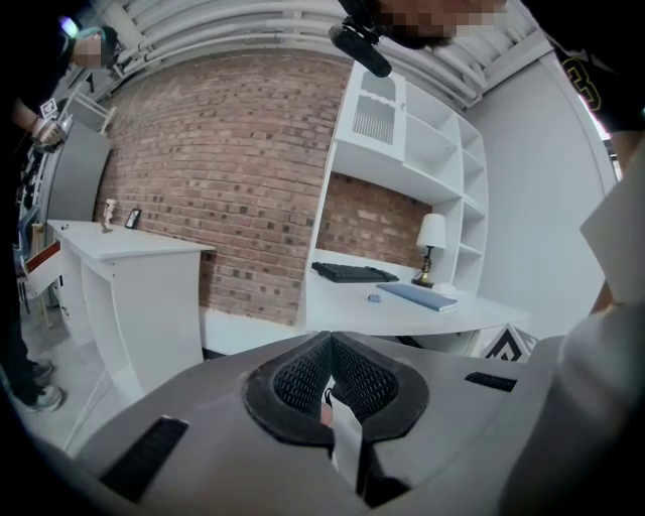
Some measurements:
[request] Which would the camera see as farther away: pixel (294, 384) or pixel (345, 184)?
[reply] pixel (345, 184)
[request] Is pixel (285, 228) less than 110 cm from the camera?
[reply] Yes.
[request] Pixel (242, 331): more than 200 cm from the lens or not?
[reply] No.
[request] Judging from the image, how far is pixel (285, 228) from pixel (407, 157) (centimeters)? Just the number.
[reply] 86.5
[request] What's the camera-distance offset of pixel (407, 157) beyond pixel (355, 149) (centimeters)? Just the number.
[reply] 26.0
